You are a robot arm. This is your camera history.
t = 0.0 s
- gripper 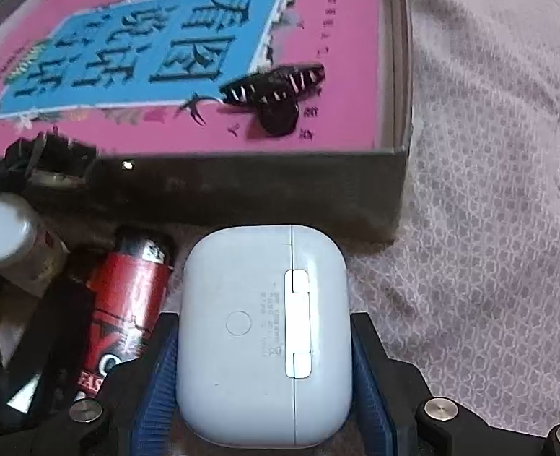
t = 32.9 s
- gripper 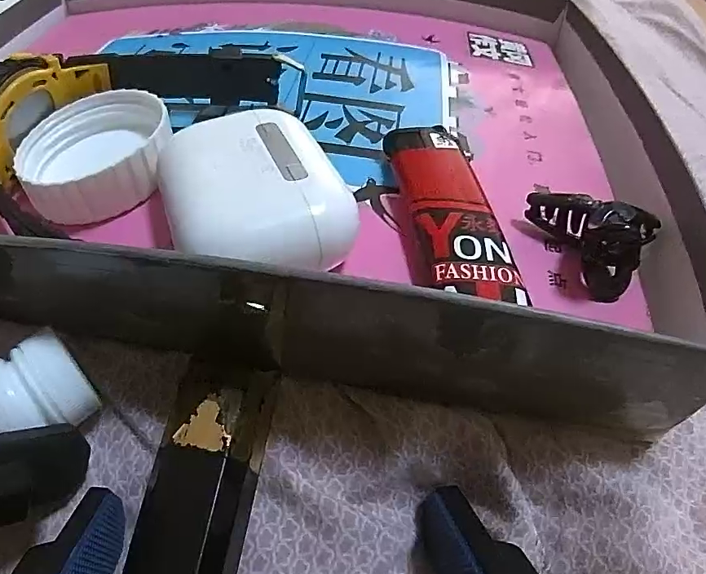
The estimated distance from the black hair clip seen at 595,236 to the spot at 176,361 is 11.1 cm.
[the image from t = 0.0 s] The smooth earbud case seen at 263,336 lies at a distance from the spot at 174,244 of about 6.8 cm.
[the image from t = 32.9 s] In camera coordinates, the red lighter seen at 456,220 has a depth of 12.4 cm.
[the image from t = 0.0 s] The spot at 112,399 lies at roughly 8.2 cm from the camera.
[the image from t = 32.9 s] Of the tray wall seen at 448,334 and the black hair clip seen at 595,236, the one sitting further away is the black hair clip.
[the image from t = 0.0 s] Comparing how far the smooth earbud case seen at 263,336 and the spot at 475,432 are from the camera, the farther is the smooth earbud case seen at 263,336.
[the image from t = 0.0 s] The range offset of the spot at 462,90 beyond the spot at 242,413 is 7.1 cm.
